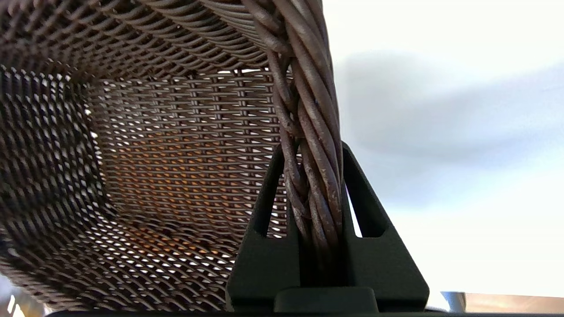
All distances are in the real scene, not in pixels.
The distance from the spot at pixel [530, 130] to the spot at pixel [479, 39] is 4.4 inches.
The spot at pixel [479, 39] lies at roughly 10.9 inches from the camera.
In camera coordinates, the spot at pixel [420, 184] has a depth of 13.3 inches.
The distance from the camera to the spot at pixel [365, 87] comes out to 13.0 inches.
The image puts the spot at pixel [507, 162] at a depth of 11.7 inches.
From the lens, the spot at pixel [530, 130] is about 11.1 inches away.
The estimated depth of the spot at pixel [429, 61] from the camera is 11.7 inches.
